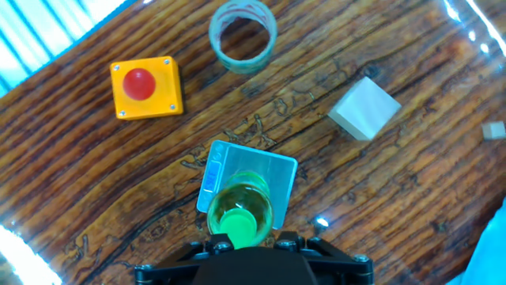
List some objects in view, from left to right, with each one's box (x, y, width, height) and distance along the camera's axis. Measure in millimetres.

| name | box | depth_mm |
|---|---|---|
| digital kitchen scale | [197, 140, 101, 90] | 509 |
| green bottle | [207, 173, 67, 76] | 300 |
| white cube | [329, 77, 73, 63] | 460 |

